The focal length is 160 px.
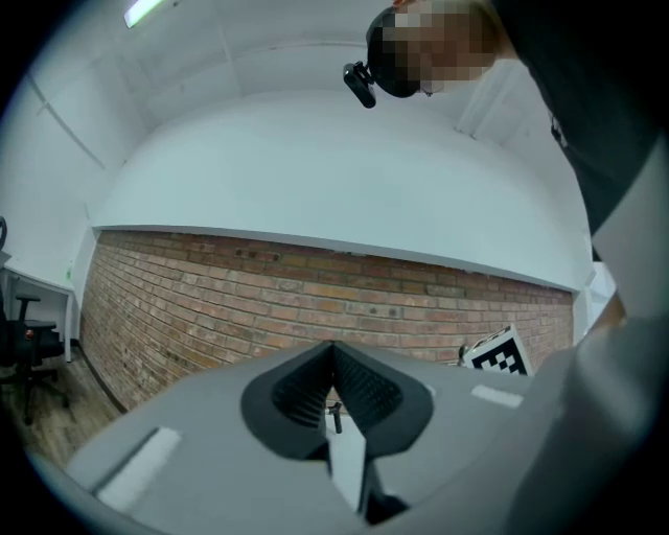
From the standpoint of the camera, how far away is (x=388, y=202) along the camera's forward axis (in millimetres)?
604

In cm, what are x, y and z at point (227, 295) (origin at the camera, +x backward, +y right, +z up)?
(-61.2, -46.3, -12.3)

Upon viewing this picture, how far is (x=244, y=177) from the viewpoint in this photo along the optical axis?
633 mm

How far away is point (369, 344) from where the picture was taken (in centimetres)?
57.5

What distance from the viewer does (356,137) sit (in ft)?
2.420

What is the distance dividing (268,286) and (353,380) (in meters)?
0.619

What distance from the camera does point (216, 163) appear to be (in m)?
0.671

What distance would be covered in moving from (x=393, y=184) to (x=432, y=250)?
13.31 inches

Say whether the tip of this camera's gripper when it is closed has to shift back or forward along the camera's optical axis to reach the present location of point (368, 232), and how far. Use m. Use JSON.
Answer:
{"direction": "forward", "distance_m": 0.450}

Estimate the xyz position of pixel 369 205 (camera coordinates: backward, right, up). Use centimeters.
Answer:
(-59.6, 14.5, 24.7)

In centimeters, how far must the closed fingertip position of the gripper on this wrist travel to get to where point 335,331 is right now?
51.5

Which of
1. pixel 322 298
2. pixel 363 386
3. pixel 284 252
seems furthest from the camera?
pixel 284 252

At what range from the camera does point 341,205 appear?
59.1 centimetres

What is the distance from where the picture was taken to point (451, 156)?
75.2 cm

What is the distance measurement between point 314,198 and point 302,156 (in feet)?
0.952

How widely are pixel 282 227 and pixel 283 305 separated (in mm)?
308

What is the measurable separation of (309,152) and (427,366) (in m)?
0.899

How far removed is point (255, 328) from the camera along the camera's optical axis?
578mm

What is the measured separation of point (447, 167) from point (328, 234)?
84.1 centimetres

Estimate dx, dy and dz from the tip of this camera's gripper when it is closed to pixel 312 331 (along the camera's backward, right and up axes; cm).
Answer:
(-47.4, -9.0, -19.7)

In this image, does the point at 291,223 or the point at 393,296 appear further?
the point at 393,296

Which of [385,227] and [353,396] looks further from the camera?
[385,227]

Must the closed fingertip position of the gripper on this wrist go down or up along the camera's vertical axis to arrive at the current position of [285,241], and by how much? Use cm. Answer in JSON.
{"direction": "up", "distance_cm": 15.7}

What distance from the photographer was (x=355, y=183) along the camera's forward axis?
2.061 ft

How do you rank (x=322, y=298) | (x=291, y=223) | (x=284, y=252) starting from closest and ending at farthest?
(x=291, y=223), (x=322, y=298), (x=284, y=252)

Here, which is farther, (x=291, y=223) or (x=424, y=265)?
(x=424, y=265)

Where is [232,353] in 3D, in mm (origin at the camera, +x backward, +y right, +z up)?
(-541, -416, -359)
